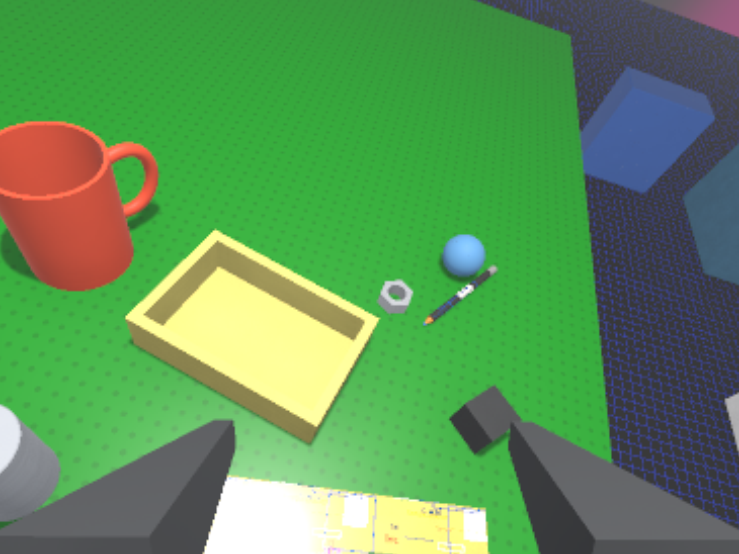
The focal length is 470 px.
Q1. depth of the ball at (464, 255)
Tell me briefly.
A1. It's about 42.5 cm away.

Q2. Work out how far the tray at (254, 332) is from the camera's viewpoint. Tell me briefly.
A2. 36.5 cm from the camera.

Q3. Quick one: depth of the pen at (460, 296)? Tell me briefly.
A3. It's about 43.0 cm away.

Q4. How far from the cube at (484, 419) is the mug at (71, 223)? Tell me briefly.
A4. Roughly 30.6 cm.

Q5. Is the distance from the camera to the cube at (484, 419) smaller than the distance from the camera to the point at (314, 140)? Return a boolean.
A5. true

